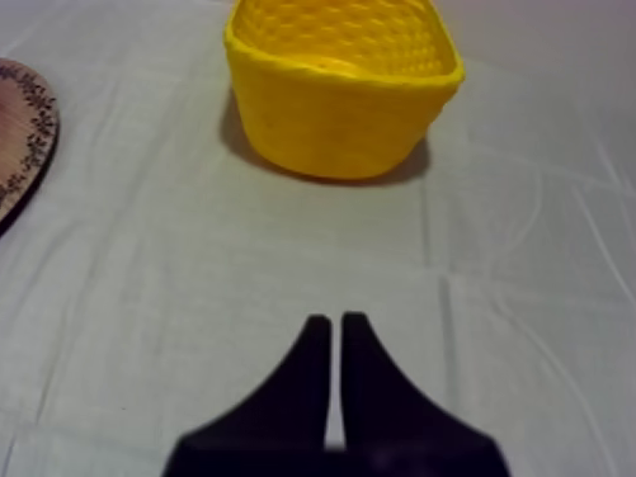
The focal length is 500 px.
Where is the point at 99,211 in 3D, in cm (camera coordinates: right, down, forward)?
(-15.7, -2.0, 33.0)

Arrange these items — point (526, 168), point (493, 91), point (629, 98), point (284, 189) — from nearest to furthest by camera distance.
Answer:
point (284, 189) < point (526, 168) < point (493, 91) < point (629, 98)

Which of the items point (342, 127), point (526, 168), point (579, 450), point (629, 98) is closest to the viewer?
point (579, 450)

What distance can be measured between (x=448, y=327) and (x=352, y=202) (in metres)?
0.124

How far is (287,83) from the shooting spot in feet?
1.024

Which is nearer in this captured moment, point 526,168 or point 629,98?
point 526,168

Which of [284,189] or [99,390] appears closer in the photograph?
[99,390]

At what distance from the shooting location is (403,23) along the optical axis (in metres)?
0.443

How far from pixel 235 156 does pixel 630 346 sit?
360 millimetres

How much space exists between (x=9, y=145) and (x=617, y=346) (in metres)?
0.518

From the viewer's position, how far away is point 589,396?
0.299m

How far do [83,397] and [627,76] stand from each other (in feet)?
2.495

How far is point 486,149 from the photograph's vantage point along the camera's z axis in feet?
1.550

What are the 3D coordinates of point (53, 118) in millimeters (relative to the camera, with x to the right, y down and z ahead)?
(-223, -100, 363)

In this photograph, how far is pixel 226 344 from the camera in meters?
0.284

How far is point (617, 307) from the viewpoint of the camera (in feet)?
1.190

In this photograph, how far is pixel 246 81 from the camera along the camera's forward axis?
12.96 inches

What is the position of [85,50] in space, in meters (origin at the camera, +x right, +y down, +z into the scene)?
(-0.254, -0.202, 0.463)

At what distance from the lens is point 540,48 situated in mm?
598

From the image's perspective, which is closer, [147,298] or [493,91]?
[147,298]

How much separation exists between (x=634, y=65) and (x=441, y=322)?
55.4cm

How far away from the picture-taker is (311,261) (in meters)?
0.337

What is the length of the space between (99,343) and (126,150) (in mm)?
174
